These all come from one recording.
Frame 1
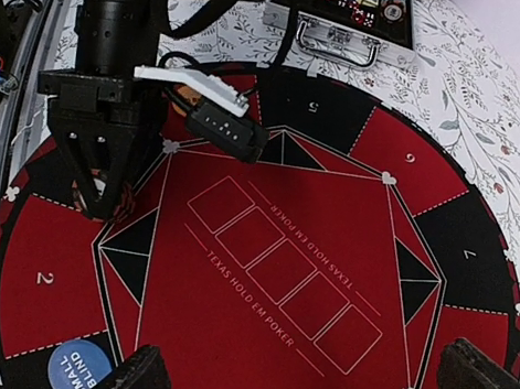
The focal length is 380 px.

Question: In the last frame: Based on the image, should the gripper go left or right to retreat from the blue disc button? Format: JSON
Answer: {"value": "right"}

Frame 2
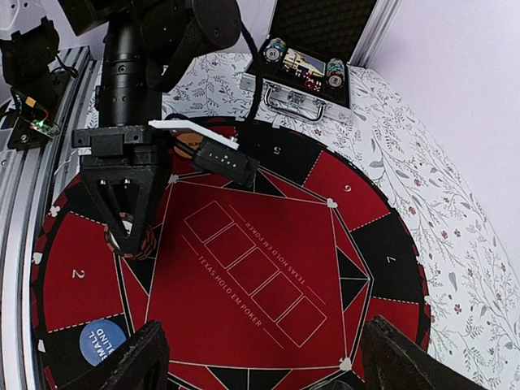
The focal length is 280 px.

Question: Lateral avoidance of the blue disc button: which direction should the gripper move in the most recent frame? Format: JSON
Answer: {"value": "right"}

